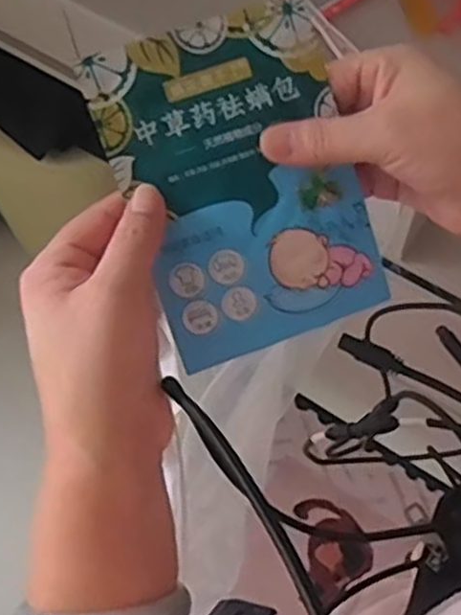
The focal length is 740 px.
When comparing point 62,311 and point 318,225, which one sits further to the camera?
point 318,225

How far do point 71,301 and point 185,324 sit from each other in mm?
65

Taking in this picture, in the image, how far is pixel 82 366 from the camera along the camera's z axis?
30.4 centimetres

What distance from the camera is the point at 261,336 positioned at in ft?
1.201

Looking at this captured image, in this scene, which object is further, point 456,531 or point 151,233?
point 456,531

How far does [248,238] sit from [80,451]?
122 millimetres

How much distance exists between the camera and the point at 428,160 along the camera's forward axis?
315mm

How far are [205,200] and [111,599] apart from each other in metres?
0.172

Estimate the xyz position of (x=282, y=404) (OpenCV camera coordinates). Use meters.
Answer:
(0.033, 0.060, 0.464)

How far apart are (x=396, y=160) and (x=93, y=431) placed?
0.172 m

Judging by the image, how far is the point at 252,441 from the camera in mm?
460

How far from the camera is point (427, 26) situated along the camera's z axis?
891mm

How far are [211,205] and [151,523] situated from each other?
0.467 ft

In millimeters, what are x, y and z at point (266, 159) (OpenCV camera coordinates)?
(17, -69, 343)

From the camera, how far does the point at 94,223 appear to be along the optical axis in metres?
0.338

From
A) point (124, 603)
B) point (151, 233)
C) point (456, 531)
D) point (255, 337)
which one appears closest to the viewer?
point (124, 603)

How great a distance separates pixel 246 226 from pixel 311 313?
2.15 inches

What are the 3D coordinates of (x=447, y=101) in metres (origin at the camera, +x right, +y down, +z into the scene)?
(0.095, -0.091, 0.314)

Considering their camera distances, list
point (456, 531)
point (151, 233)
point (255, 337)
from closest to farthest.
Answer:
point (151, 233)
point (255, 337)
point (456, 531)

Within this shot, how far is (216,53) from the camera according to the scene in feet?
1.106

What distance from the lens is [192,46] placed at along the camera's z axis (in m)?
0.334

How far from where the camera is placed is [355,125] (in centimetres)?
32.3

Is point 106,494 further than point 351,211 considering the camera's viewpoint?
No
